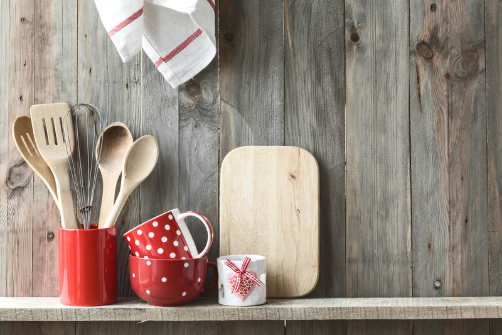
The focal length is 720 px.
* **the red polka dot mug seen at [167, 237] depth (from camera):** 111.2 cm
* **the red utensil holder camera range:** 111.8 cm
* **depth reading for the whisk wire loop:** 121.3 cm
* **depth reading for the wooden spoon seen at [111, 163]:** 119.5 cm
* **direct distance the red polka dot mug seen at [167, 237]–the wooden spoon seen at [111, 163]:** 17.6 cm
